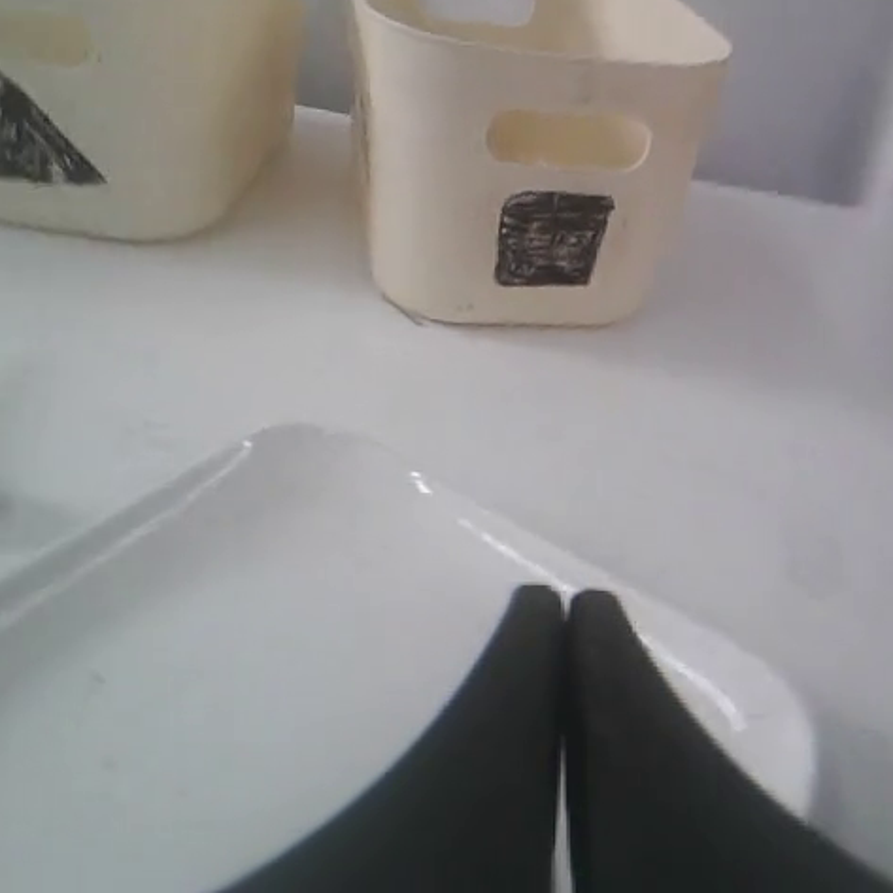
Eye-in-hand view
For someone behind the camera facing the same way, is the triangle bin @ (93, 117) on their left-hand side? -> yes
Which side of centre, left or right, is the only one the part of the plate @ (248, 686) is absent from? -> right
